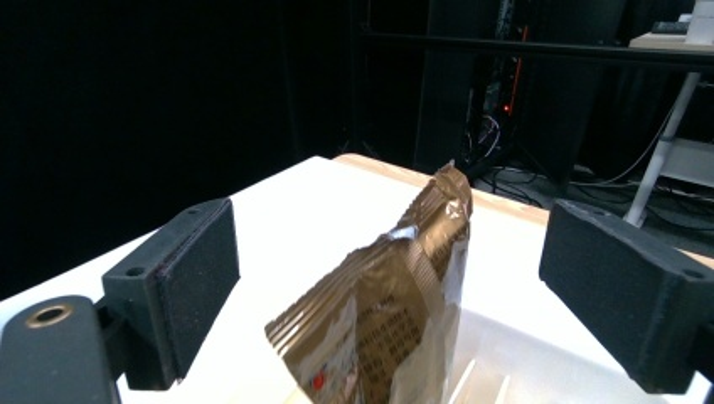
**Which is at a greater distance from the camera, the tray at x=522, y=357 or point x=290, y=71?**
point x=290, y=71

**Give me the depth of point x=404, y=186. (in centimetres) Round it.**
53

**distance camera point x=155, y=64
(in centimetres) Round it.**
97

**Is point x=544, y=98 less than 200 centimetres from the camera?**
yes

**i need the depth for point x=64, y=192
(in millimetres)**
916

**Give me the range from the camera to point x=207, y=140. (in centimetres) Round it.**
116

